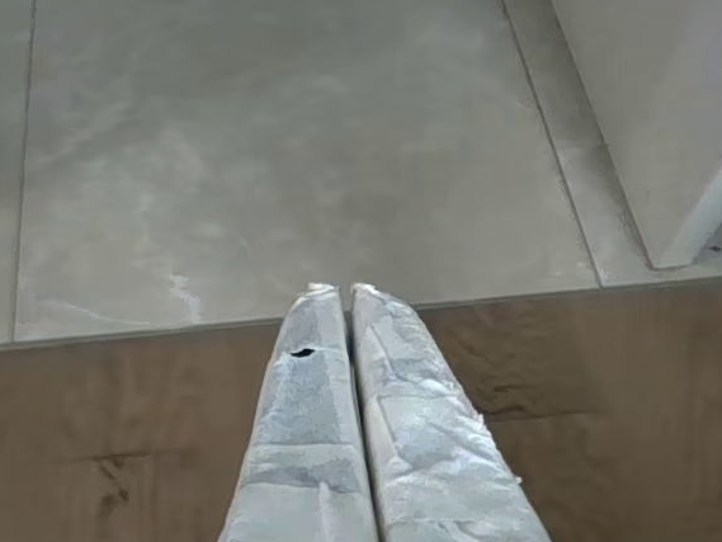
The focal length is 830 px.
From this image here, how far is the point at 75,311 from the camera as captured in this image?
82.5cm

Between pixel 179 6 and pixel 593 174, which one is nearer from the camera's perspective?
pixel 593 174

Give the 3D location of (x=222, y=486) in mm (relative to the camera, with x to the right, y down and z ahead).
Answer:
(-126, 196, 731)

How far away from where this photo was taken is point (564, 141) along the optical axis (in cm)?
100.3

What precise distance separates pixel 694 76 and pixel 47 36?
0.748 metres

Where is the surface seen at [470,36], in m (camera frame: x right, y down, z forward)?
(0.132, -0.290, 1.095)

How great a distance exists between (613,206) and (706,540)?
37.0 centimetres

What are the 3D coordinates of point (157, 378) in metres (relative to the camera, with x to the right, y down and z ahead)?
(-0.199, 0.105, 0.789)

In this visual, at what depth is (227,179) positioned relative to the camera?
937 millimetres

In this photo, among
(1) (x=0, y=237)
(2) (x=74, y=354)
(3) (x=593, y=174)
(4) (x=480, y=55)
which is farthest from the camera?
(4) (x=480, y=55)

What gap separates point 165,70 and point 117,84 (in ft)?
0.202

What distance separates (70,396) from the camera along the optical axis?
771 mm

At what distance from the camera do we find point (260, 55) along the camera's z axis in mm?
1052

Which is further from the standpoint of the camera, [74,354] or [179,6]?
[179,6]

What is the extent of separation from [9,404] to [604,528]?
1.847ft

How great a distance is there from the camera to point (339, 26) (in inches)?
42.93

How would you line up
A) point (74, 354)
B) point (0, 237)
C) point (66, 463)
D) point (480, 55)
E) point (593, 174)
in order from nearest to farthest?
point (66, 463) → point (74, 354) → point (0, 237) → point (593, 174) → point (480, 55)

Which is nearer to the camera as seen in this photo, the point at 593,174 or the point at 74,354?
the point at 74,354

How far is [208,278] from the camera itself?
2.820 feet

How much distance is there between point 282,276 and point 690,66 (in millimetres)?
426

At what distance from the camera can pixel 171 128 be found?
97.4 cm

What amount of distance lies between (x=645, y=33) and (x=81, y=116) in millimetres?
618

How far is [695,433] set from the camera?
80.4cm
